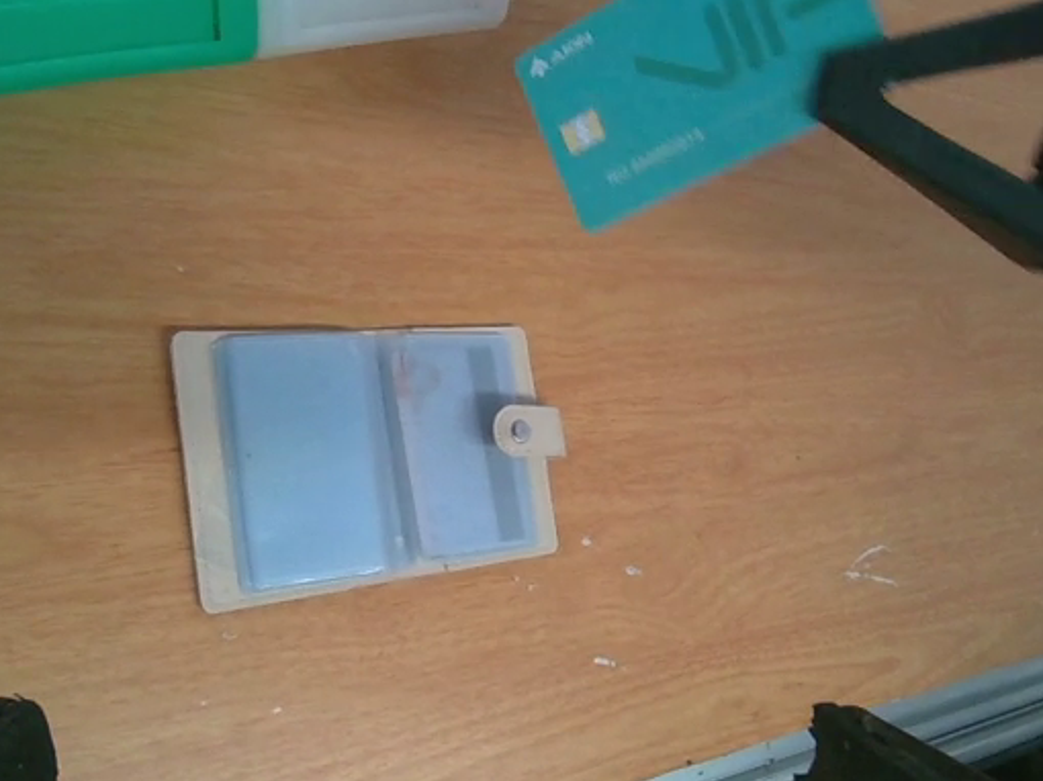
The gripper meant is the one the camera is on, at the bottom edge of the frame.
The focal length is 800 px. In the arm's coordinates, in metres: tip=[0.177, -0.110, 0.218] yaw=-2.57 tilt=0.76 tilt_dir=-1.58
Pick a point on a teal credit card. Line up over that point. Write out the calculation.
Teal credit card: at (686, 80)
Going straight down, the gripper lands at: (151, 645)
Error right in the image ≈ 0.102 m
Error up in the image ≈ 0.152 m
Image right, in the arm's axes = (cos(yaw), sin(yaw)) = (cos(-2.57), sin(-2.57)) = (-0.841, -0.541)
Image up, in the arm's axes = (-sin(yaw), cos(yaw)) = (0.541, -0.841)
Move = error right × image right + error up × image up = 0.102 × (-0.841, -0.541) + 0.152 × (0.541, -0.841) = (-0.004, -0.183) m
Target = tip + move = (0.177, -0.110) + (-0.004, -0.183) = (0.173, -0.293) m
Distance to move = √((-0.004)² + (-0.183)²) = 0.183 m
Already lined up (within 0.02 m)? 0.183 ≥ 0.02, so no
